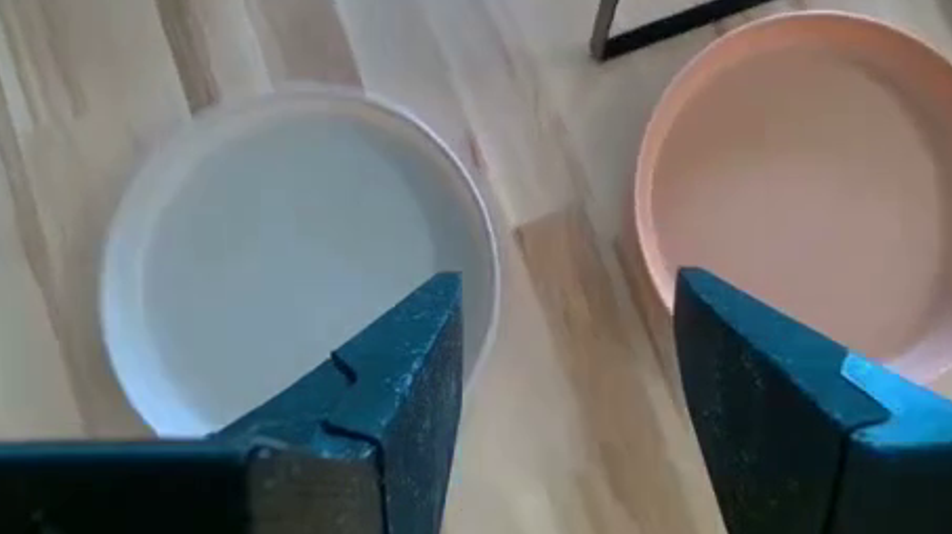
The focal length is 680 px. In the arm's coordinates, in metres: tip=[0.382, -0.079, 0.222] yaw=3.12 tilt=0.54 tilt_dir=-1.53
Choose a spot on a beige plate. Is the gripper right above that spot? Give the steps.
Beige plate: pixel (280, 253)
Where the gripper would land: (546, 302)
Error right in the image ≈ -0.133 m
Error up in the image ≈ 0.023 m
Image right, in the arm's axes = (cos(yaw), sin(yaw)) = (cos(3.12), sin(3.12)) = (-1.000, 0.022)
Image up, in the arm's axes = (-sin(yaw), cos(yaw)) = (-0.022, -1.000)
Move = error right × image right + error up × image up = -0.133 × (-1.000, 0.022) + 0.023 × (-0.022, -1.000) = (0.132, -0.026) m
Target = tip + move = (0.382, -0.079) + (0.132, -0.026) = (0.514, -0.105) m
Distance to move = √(0.132² + (-0.026)²) = 0.135 m
Lined up (within 0.02 m)? 0.135 ≥ 0.02, so no
